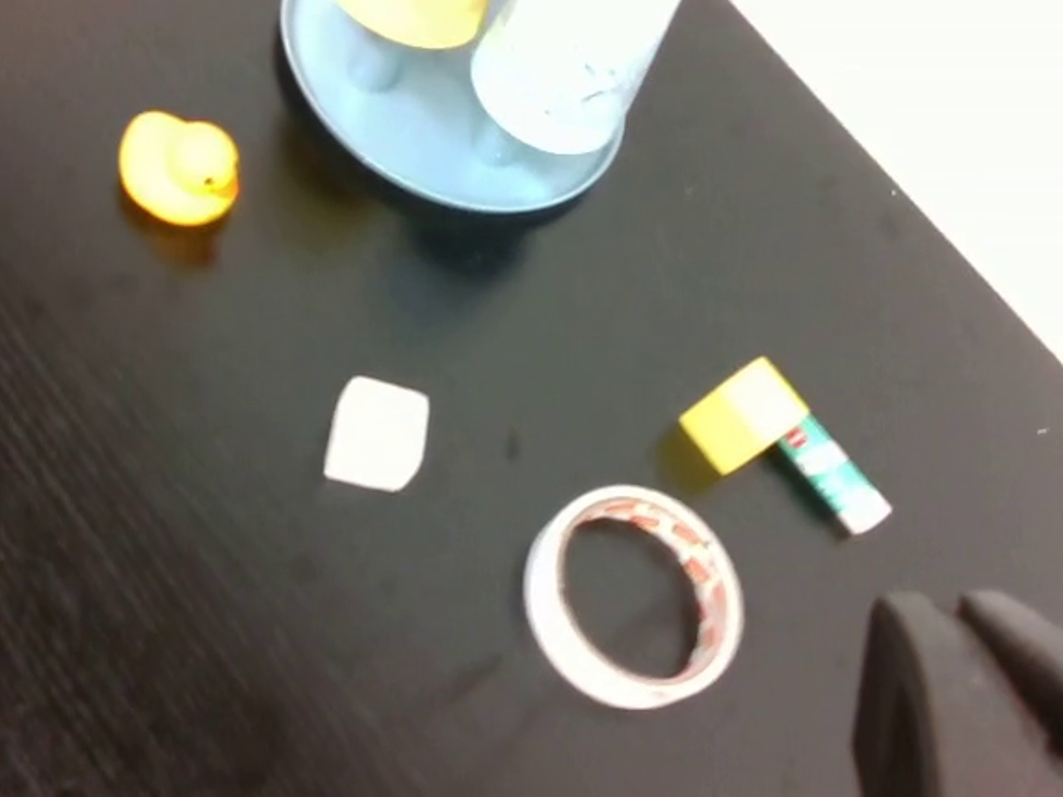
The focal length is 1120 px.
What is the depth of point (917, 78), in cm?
70.3
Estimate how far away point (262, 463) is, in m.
0.472
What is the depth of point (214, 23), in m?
0.573
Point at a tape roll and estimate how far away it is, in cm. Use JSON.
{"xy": [642, 508], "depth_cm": 51.0}
